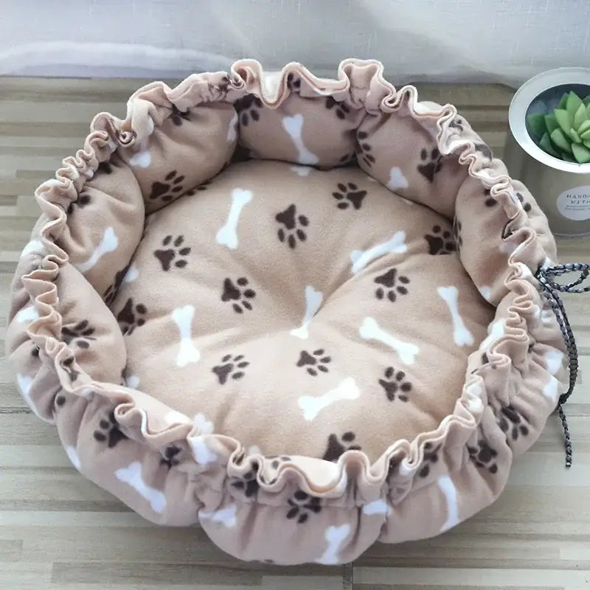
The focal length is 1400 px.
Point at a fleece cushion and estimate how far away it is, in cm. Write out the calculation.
Pixel: (290, 312)
Edge pixels: (21, 259), (565, 369)
Apparent size = sqrt((565 - 21)^2 + (369 - 259)^2) = 555 px
Physical size: about 49.0 cm
Distance = focal length * physical size / apparent size = 1400 * 49.0 / 555 = 123.6 cm
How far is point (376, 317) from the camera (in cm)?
125.0
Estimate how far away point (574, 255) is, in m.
1.361
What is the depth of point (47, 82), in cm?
147.2
